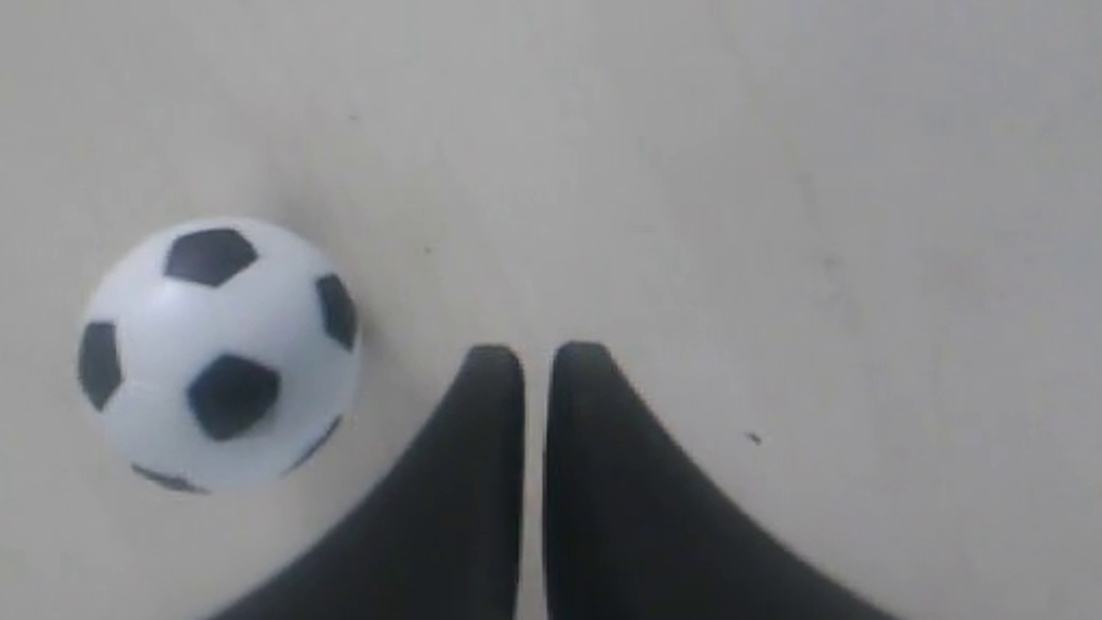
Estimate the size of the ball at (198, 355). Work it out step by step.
Physical size ≈ 3.2 cm
Endpoints: (78, 355), (358, 355)
Size in pixels = 358 - 78 = 280 px
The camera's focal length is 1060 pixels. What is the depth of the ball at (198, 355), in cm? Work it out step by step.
Depth = focal length · physical size / size in pixels = 1060 · 3.2 / 280 = 12.1 cm
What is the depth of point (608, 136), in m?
0.135
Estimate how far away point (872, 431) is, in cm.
13.8
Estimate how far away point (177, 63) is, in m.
0.150
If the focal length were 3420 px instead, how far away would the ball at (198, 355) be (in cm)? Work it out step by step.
Depth = focal length · physical size / size in pixels = 3420 · 3.2 / 280 = 39.1 cm
